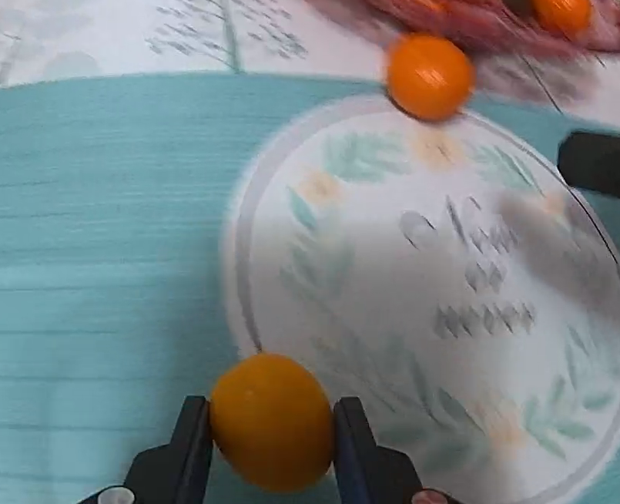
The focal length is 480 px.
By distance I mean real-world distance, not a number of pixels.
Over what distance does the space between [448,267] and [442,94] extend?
0.279 ft

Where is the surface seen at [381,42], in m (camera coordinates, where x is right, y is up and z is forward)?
(0.046, 0.128, 0.268)

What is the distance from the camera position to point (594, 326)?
191 millimetres

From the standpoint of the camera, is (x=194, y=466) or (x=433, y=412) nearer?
(x=194, y=466)

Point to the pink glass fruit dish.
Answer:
(611, 37)

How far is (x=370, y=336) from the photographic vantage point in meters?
0.167

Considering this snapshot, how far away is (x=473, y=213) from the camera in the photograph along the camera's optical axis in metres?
0.208

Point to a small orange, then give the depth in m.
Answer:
(272, 422), 0.106 m

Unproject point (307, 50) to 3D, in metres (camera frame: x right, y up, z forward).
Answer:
(0.001, 0.113, 0.249)

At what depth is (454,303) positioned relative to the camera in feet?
0.595

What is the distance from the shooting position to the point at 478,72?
27.4 centimetres

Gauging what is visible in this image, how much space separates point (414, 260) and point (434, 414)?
0.203 ft

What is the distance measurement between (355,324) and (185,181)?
0.289 feet

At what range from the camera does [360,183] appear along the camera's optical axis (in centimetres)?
20.3

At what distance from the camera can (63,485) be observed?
11.9 cm

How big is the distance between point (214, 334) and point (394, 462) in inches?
3.30

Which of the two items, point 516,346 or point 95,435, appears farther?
point 516,346

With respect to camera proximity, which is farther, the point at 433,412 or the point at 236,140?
the point at 236,140

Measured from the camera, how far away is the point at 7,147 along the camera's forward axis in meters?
0.180
